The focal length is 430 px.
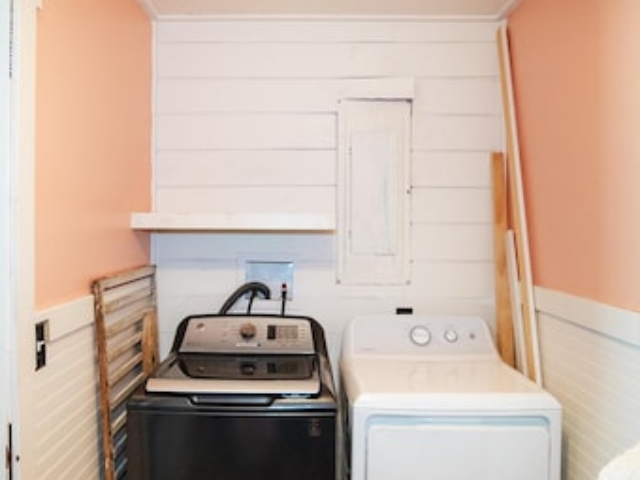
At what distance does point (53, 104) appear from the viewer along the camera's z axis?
1.10 meters

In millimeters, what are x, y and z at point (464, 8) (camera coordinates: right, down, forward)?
(621, -1034, 1939)

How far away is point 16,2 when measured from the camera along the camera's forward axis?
932 millimetres

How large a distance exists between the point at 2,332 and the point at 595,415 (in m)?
1.71

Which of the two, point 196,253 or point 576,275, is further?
point 196,253

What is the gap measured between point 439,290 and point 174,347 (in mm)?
1203

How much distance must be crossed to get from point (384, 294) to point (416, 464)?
776 mm

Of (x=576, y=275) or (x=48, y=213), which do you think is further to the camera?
(x=576, y=275)

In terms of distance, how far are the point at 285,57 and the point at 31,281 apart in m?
1.46

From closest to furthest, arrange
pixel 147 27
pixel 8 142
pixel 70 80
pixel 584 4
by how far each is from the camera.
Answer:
1. pixel 8 142
2. pixel 70 80
3. pixel 584 4
4. pixel 147 27

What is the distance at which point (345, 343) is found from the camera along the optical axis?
6.32 feet

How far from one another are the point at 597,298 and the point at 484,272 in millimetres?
636

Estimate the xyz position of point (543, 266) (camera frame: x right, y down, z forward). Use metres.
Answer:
(0.85, 0.10, 1.77)

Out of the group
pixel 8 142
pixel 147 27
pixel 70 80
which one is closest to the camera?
pixel 8 142

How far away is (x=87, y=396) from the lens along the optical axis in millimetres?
1344

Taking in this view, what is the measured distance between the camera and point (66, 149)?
1181 mm

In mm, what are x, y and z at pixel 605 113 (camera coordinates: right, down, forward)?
(848, -387, 1380)

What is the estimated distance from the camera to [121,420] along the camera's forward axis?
5.04 ft

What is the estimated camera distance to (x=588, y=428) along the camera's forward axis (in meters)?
1.50

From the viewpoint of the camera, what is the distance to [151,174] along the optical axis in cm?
194

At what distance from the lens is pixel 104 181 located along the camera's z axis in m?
1.45

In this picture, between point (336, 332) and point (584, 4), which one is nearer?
point (584, 4)

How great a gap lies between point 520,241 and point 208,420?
1397mm
